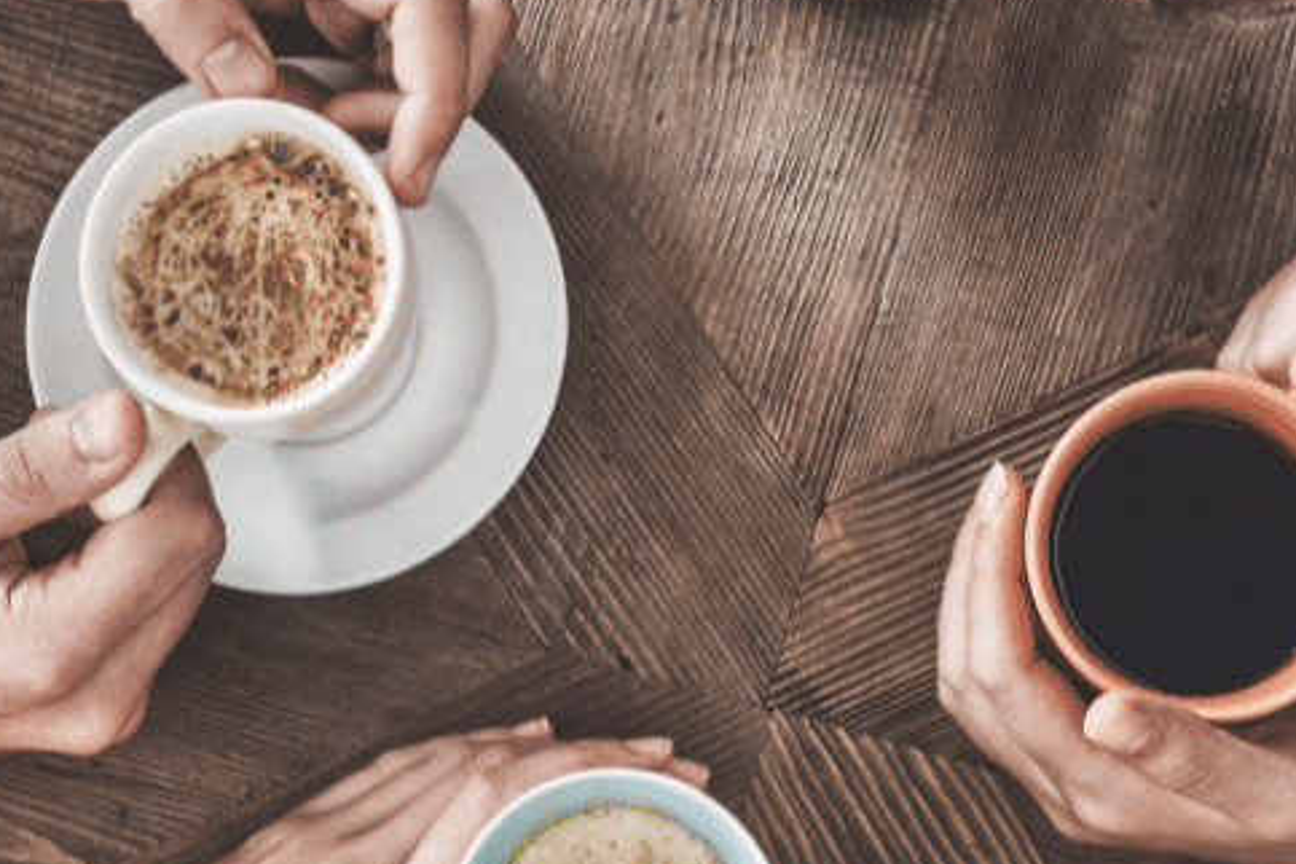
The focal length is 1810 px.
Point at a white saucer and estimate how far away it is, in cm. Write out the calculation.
Position in the image: (427, 414)
Edge pixels: (36, 398), (562, 371)
Apparent span = sqrt((562 - 36)^2 + (398 - 371)^2) = 527 px
Actual span ≈ 14.8 cm
Distance = focal length * actual span / apparent span = 1810 * 14.8 / 527 = 50.8 cm
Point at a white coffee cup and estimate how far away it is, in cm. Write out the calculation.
Position in the image: (191, 406)
Edge pixels: (240, 433), (250, 100)
Apparent span = sqrt((250 - 240)^2 + (433 - 100)^2) = 333 px
Actual span ≈ 8.3 cm
Distance = focal length * actual span / apparent span = 1810 * 8.3 / 333 = 45.1 cm
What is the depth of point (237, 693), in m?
0.534
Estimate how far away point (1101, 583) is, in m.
0.473
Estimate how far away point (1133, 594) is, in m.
0.473
